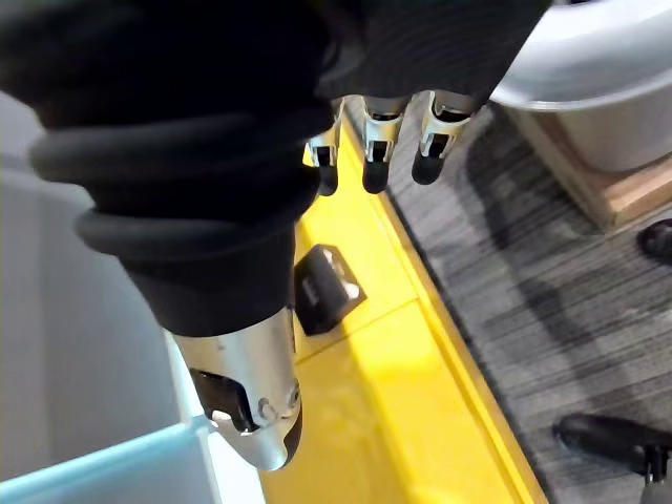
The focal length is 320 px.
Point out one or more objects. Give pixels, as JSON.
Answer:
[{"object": "dark shoe", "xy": [604, 441]}]

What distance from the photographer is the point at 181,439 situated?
833 mm

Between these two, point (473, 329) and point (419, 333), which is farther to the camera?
point (473, 329)

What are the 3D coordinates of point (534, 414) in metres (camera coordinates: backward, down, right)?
(-0.514, 0.245, 0.335)

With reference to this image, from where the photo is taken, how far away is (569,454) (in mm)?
484

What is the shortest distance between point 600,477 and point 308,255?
1.773 feet

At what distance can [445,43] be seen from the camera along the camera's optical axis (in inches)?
2.63

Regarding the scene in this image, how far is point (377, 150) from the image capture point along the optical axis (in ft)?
0.572

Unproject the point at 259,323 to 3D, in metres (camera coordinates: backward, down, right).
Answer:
(-0.073, 0.014, -0.015)

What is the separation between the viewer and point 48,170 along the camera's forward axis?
4.9 centimetres

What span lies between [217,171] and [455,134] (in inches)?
5.16

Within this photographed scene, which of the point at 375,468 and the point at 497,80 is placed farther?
the point at 375,468

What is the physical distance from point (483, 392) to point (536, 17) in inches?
16.98

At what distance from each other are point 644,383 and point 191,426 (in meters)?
0.958

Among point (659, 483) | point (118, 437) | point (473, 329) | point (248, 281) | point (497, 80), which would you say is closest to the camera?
point (248, 281)

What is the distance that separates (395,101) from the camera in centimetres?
13.5

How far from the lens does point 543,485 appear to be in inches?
19.72

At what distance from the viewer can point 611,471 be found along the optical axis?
0.452m
